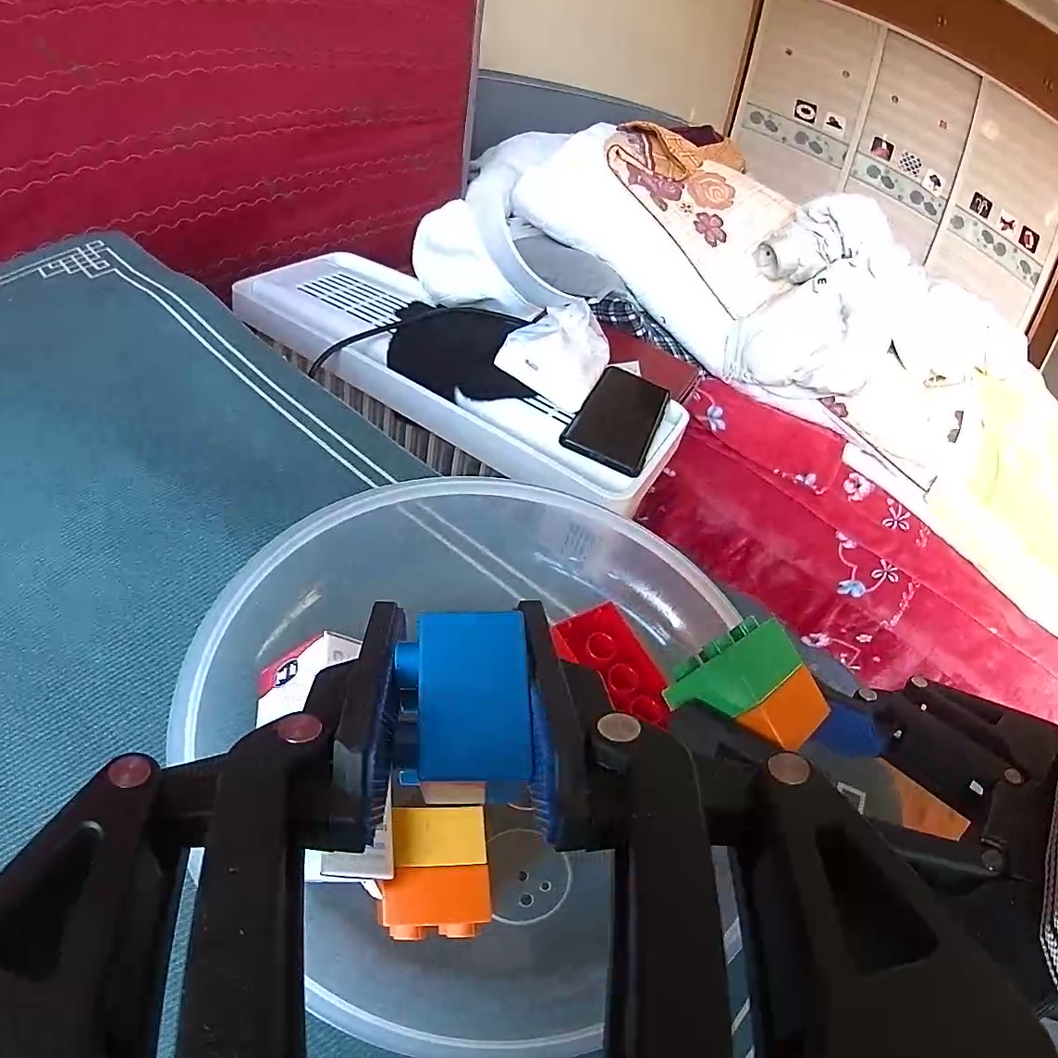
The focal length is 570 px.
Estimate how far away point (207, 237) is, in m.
0.66
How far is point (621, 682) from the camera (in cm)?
20.6
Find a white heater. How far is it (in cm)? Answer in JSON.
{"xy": [461, 400], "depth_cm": 53.7}
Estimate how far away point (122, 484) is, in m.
0.26
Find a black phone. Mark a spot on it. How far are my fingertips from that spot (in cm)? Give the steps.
Where the fingertips would meet: at (449, 624), depth ≈ 13.1 cm
Black phone: at (616, 419), depth ≈ 52.6 cm
Forward = object depth - fingertip depth = 52.6 - 13.1 = 39.5 cm
Right of the fingertips ≈ 15.9 cm
Down from the fingertips ≈ -8.9 cm
Total distance = √(forward² + right² + down²) = √(39.5² + 15.9² + (-8.9)²) = 43.5 cm
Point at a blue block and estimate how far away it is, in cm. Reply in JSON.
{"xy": [473, 694], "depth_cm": 9.0}
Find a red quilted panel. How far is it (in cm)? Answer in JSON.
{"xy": [92, 58], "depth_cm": 40.4}
